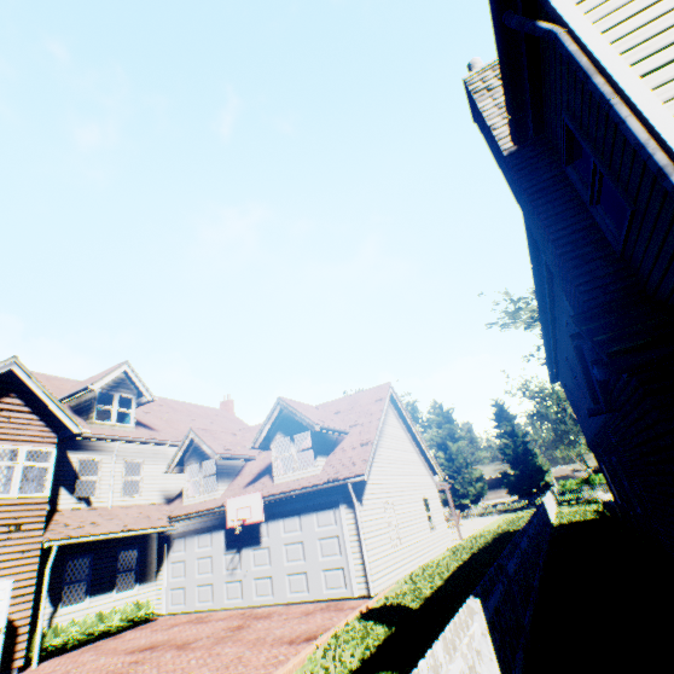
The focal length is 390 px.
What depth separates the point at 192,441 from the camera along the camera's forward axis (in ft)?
59.1

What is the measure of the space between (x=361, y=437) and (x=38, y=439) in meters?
11.6

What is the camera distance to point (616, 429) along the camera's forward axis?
10.1 meters

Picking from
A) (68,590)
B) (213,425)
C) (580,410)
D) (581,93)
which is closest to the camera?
(581,93)

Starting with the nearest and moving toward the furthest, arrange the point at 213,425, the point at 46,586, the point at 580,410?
1. the point at 46,586
2. the point at 580,410
3. the point at 213,425

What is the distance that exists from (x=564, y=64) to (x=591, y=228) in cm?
195

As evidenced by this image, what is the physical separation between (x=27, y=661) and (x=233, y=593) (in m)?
6.20

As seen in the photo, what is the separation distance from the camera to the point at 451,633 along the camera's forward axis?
3.79 m

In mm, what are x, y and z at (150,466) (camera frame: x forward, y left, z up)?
(18005, 8739, -6016)

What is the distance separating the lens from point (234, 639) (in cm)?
1060

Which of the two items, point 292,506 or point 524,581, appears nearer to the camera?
point 524,581

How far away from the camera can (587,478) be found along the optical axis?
198 feet

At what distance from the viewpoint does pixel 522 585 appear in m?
7.95

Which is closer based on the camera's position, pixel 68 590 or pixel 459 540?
pixel 68 590

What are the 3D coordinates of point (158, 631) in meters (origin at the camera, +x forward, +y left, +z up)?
(13.29, 6.05, -9.90)

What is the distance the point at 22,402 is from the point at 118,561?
300 inches

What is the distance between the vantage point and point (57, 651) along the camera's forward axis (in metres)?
12.4

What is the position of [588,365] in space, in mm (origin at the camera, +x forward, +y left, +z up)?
(5572, -3523, -385)

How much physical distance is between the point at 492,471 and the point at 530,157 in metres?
68.5

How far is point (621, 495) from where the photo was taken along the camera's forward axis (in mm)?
14486

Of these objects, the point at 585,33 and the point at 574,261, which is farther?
the point at 574,261

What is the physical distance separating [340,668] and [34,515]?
1121 centimetres

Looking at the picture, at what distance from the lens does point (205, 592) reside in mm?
15311
